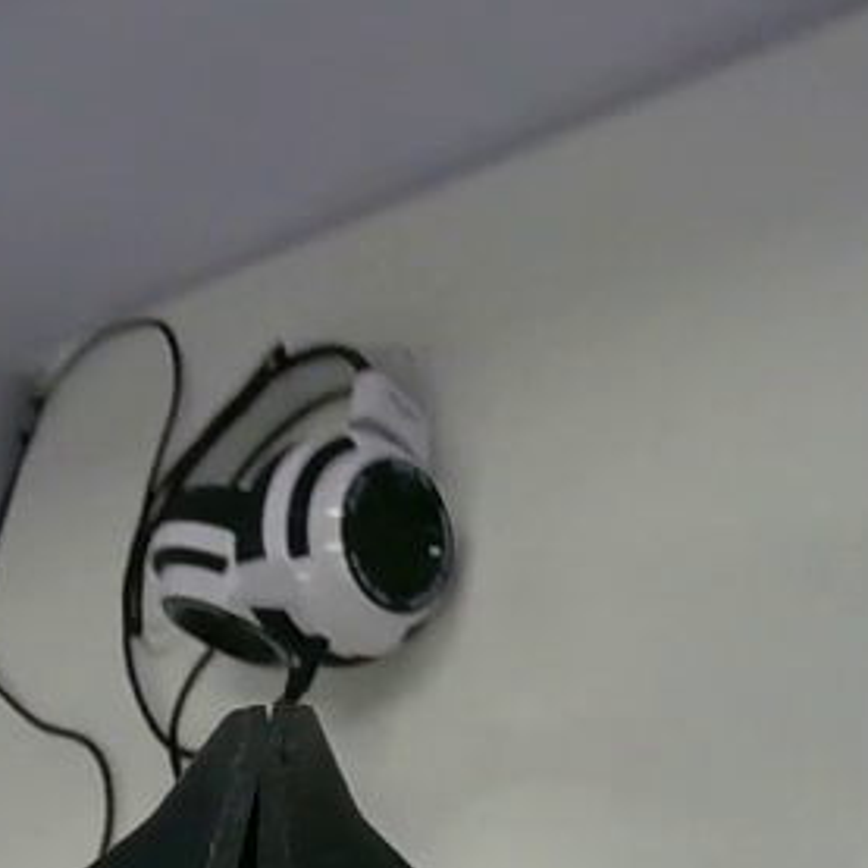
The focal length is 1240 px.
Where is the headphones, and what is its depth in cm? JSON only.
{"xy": [305, 565], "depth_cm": 49.8}
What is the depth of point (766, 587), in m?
0.449
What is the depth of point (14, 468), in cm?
89.8
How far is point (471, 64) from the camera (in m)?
0.596
